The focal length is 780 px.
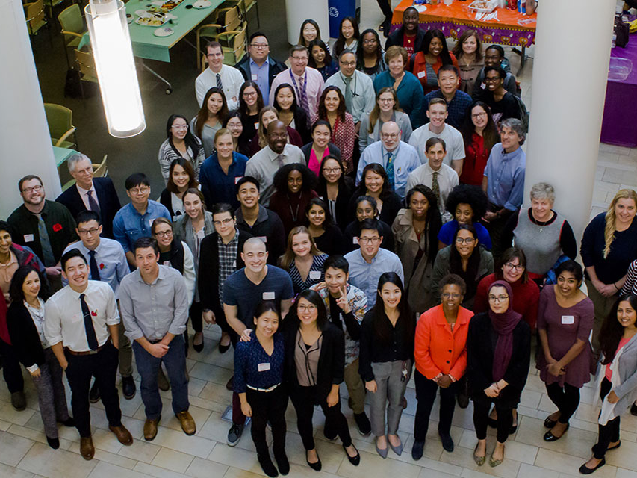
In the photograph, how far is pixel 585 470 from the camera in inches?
209

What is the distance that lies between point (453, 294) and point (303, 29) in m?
4.67

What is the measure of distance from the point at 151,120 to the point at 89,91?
1.37 metres

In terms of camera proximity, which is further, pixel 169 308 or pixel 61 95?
pixel 61 95

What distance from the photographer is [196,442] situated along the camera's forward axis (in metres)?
5.76

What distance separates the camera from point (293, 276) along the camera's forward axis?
562cm

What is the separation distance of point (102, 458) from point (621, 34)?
7905 millimetres

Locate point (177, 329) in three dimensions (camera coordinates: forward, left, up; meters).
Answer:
(5.44, 0.98, -0.63)

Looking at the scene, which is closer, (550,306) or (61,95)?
(550,306)

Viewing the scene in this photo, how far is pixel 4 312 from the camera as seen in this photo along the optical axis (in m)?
5.65

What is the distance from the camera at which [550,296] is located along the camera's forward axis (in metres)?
5.12

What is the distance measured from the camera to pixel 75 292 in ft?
17.2

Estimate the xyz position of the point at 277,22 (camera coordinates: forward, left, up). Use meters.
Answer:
(12.90, 0.68, 3.59)

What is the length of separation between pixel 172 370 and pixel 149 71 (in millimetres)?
6708

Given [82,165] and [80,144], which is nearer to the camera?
[82,165]

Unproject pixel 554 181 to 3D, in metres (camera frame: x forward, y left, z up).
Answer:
(5.86, -1.78, 0.43)

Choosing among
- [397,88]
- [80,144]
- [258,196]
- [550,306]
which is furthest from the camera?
[80,144]

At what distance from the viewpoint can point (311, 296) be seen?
4.80 metres

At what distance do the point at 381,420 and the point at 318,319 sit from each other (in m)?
1.04

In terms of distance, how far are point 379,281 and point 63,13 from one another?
7.76 meters

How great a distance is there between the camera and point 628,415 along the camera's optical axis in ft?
18.9

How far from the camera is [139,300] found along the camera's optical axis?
5.31 m

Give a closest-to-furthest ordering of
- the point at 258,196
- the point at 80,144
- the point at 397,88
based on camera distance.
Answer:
the point at 258,196 → the point at 397,88 → the point at 80,144
